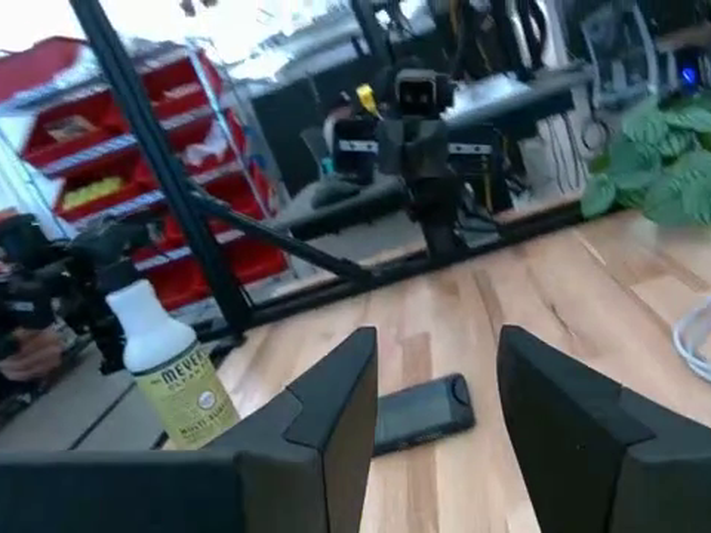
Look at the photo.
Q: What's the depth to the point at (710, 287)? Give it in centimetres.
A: 45.3 centimetres
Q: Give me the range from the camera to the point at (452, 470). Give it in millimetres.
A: 356 millimetres
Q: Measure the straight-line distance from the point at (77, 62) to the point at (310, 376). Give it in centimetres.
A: 342.6 centimetres
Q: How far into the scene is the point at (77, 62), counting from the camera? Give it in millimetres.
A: 2871 millimetres
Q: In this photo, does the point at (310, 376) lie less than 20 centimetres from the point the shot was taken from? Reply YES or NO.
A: YES
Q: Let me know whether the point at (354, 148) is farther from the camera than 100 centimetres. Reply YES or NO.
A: NO
